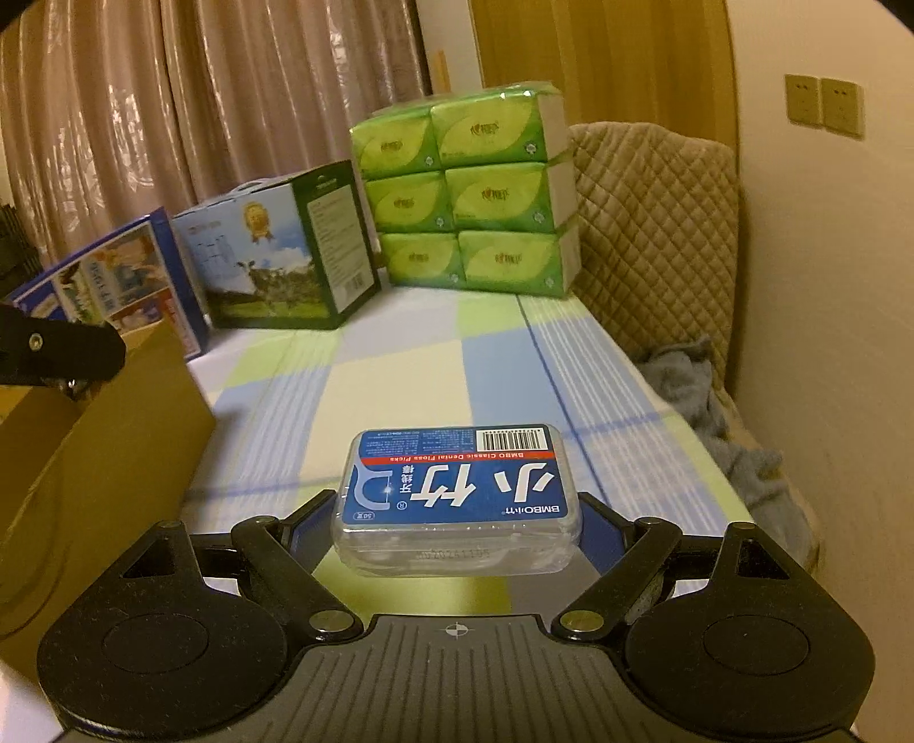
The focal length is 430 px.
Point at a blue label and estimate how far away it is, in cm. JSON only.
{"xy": [417, 475], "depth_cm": 13.2}
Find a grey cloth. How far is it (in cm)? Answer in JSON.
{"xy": [677, 372], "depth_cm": 68.4}
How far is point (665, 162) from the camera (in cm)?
56.7
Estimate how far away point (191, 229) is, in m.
0.505
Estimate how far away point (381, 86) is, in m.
1.152
